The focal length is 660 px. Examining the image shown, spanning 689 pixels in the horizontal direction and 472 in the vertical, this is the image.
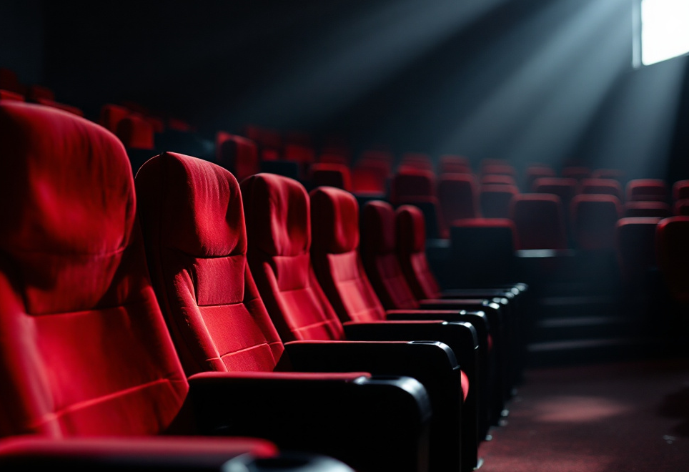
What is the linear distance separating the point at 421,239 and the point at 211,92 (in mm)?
5628

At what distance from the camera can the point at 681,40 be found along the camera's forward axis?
642 centimetres

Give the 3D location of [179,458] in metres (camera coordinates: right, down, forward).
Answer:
(-0.13, 0.18, 0.52)

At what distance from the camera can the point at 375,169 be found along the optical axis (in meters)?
6.32

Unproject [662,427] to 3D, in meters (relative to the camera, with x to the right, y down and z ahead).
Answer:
(1.16, 0.70, 2.37)

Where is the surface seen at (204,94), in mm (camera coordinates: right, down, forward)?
(-1713, -1739, 8082)

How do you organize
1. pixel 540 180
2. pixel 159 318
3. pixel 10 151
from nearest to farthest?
pixel 10 151 → pixel 159 318 → pixel 540 180

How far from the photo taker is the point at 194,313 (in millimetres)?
1115

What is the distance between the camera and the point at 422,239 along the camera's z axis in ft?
10.4

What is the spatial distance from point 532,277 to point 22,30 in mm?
6201

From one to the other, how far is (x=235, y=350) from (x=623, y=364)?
3070 millimetres

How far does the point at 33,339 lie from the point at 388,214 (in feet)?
6.63

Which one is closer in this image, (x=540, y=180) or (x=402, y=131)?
(x=540, y=180)

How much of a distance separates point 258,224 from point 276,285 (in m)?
0.16

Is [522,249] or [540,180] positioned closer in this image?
[522,249]

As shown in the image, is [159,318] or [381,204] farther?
[381,204]

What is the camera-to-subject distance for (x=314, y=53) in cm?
826

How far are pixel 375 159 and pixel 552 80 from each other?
260cm

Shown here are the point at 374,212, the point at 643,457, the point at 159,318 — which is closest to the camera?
the point at 159,318

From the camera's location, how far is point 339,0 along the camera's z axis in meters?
8.17

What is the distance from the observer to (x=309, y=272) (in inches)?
75.9

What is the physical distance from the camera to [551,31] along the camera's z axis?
797cm

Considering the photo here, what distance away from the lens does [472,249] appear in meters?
3.54
